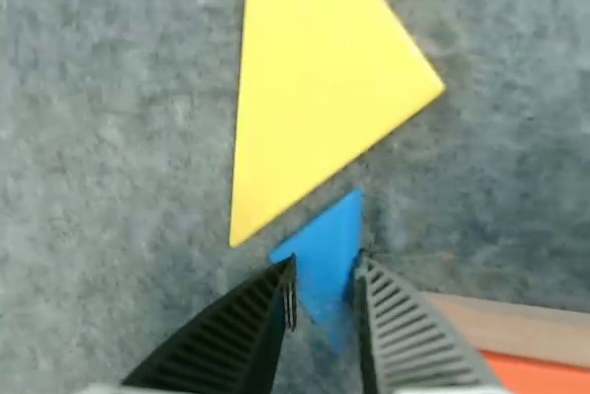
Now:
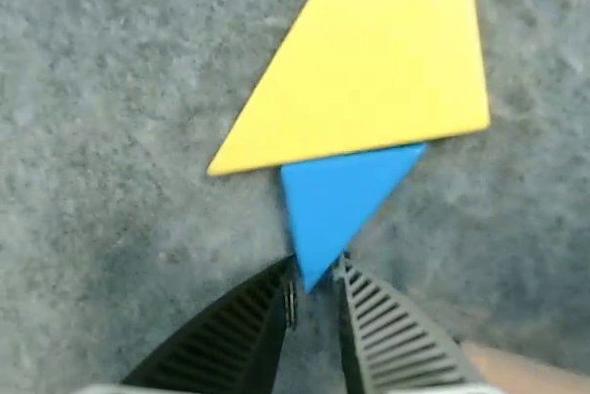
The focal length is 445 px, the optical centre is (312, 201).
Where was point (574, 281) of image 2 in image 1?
[527, 207]
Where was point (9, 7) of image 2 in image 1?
out of view
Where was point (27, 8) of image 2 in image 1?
out of view
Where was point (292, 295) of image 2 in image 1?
on the gripper
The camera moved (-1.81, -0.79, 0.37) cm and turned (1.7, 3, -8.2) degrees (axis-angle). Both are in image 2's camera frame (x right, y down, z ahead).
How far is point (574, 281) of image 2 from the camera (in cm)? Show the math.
Same point in image 1: (527, 207)
Lens distortion: small
Corrected for the turn = (527, 207) rotated by (-1.7, -3, 8.2) degrees = (495, 248)
Shift in x = 495 - 574 = -79 px
Pixels from centre = 495 - 312 = 183 px
Depth = (focal length * move right - pixels from centre * move ahead) / shift = (445 * (-1.81) - 183 * 0.37) / (-79) = (-805.45 - 67.71) / (-79) = -873.16 / (-79) = 11.1 cm
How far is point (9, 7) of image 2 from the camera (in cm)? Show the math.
Same point in image 1: out of view, so can't triangulate
Depth ~ 13.1 cm
